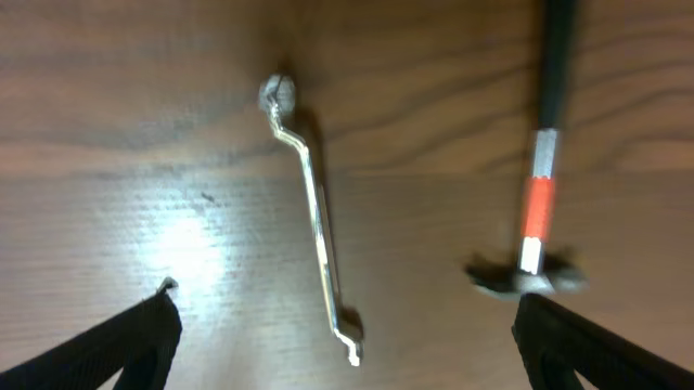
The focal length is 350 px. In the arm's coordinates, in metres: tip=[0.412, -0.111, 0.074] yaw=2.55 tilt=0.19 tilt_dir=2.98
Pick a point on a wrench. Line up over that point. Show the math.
Wrench: pixel (278, 92)
Going straight down, the gripper lands at: (315, 205)
Offset right in the picture ~ -0.015 m
Offset up in the picture ~ 0.054 m
Picture right, in the arm's axes = (cos(yaw), sin(yaw)) = (cos(2.55), sin(2.55)) = (-0.830, 0.558)
Picture up, in the arm's axes = (-sin(yaw), cos(yaw)) = (-0.558, -0.830)
Move = offset right * picture right + offset up * picture up = -0.015 * (-0.830, 0.558) + 0.054 * (-0.558, -0.830) = (-0.018, -0.053) m
Goal = tip + move = (0.412, -0.111) + (-0.018, -0.053) = (0.394, -0.164) m
Distance to move = sqrt((-0.018)**2 + (-0.053)**2) = 0.056 m
Lined up before the move (within 0.02 m)? 0.056 >= 0.02, so no
